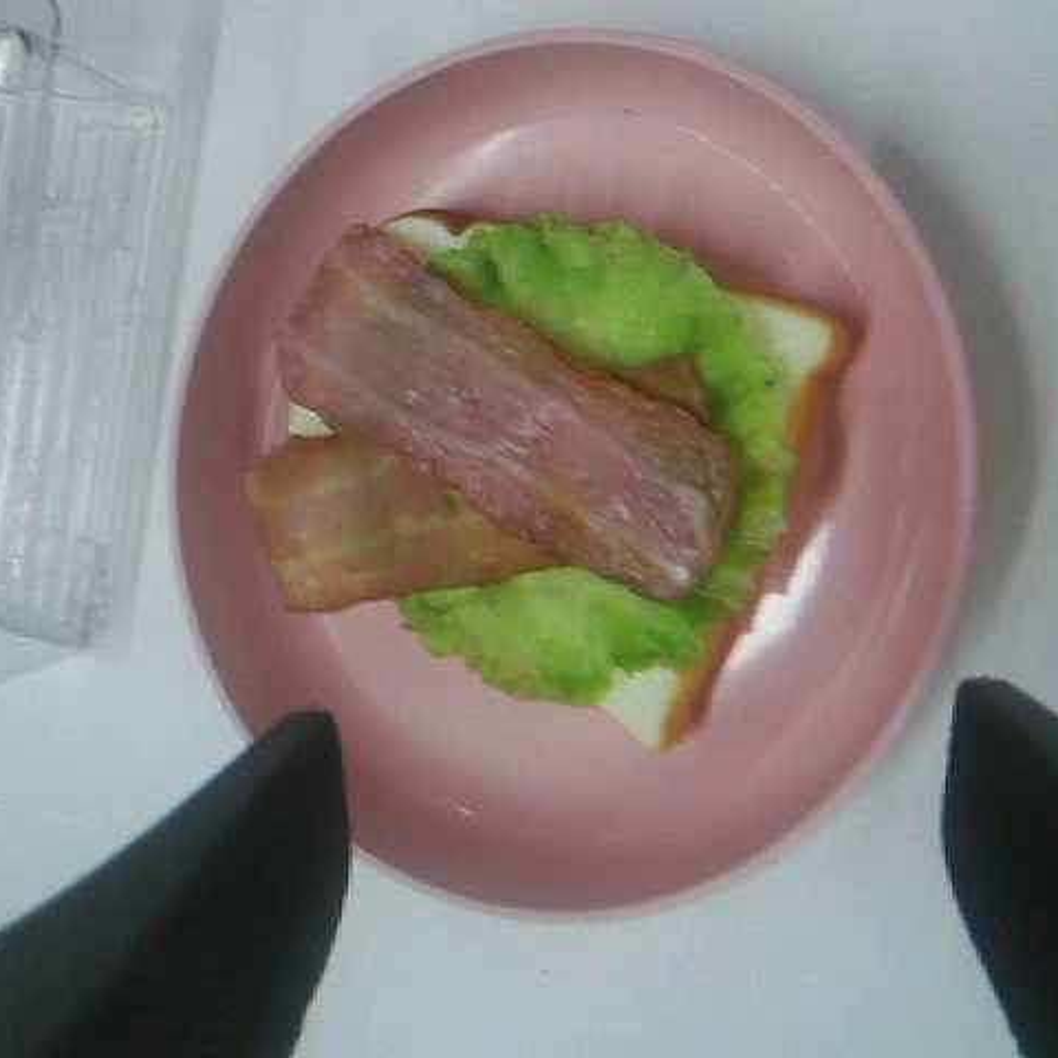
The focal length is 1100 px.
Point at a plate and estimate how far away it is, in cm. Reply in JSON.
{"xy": [499, 803], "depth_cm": 28.5}
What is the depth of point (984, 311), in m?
0.25
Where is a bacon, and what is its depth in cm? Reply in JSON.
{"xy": [591, 468], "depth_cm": 24.7}
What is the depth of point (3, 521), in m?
0.36
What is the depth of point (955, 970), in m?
0.26
